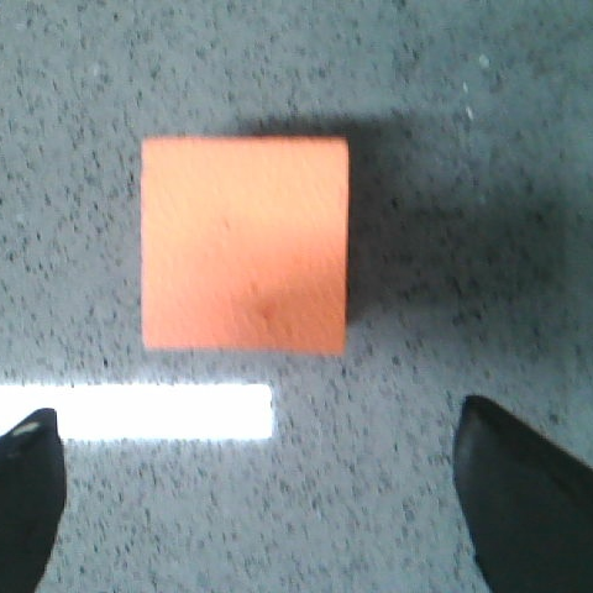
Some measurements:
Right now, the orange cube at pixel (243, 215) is 7.9 cm from the gripper tips.
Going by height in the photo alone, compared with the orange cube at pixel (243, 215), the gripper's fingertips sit lower.
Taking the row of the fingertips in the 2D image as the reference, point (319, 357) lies above it.
